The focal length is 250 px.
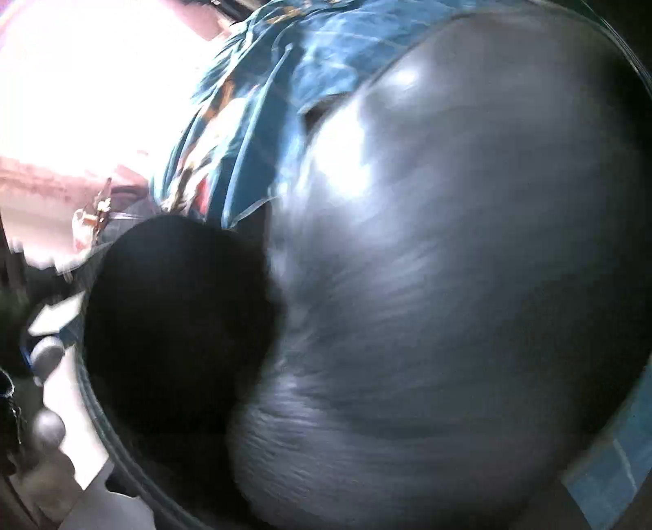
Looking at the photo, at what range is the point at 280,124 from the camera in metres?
0.291

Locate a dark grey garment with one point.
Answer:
(448, 285)

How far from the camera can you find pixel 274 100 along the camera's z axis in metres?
0.289

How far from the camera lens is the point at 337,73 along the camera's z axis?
247 millimetres
